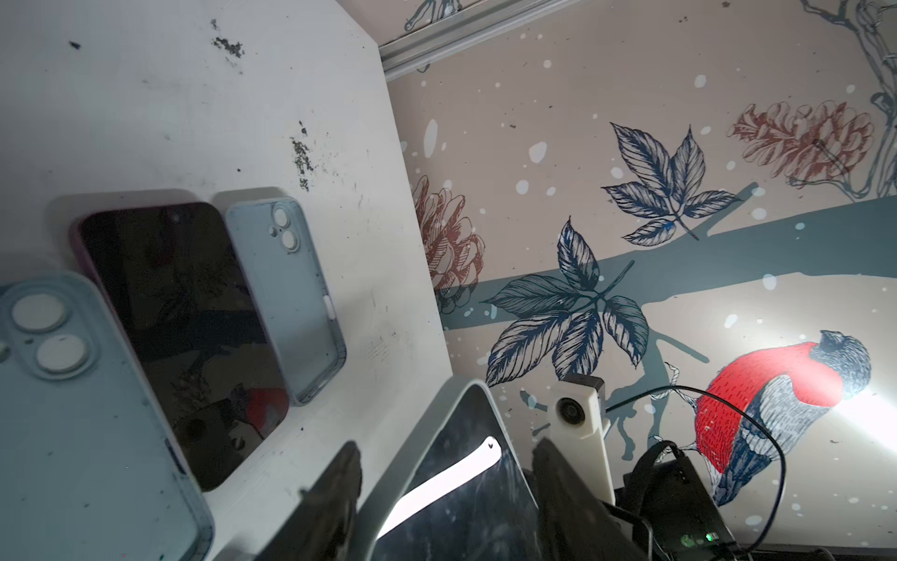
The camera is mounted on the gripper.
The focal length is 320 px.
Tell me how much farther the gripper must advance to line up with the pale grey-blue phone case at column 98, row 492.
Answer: 0.9 in
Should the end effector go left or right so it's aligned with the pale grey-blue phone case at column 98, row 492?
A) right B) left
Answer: B
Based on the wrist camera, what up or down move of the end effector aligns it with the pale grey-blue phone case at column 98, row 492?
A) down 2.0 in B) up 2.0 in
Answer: A
